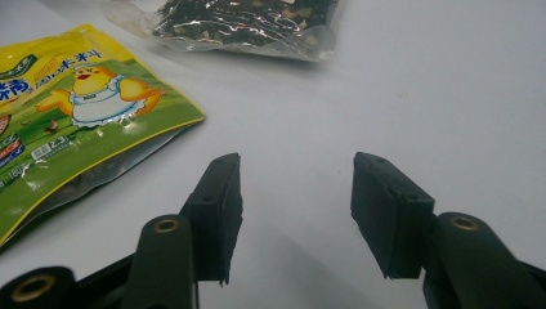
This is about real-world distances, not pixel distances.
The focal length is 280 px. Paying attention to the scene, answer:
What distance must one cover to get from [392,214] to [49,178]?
6.38 inches

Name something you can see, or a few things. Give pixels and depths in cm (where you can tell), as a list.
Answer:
- yellow pouch [77,121]: 16.5 cm
- clear bag [249,19]

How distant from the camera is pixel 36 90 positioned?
0.196 metres

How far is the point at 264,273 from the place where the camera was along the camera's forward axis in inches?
5.06

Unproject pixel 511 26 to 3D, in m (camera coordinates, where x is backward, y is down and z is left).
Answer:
(-0.247, -0.114, -0.213)

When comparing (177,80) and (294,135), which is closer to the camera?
(294,135)

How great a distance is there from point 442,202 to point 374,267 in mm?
53

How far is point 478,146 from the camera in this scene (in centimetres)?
16.7

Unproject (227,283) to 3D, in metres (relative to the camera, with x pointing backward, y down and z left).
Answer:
(-0.124, 0.058, 0.020)

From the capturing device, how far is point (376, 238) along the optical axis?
0.267 ft

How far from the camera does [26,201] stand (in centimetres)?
13.8

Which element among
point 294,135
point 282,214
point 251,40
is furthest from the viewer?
point 251,40

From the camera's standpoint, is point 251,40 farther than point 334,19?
No

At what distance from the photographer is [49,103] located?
176mm

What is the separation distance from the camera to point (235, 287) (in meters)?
0.125

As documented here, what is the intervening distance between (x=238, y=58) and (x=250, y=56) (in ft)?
0.034

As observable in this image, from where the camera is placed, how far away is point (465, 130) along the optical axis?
0.576ft

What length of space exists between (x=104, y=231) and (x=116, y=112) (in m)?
0.071
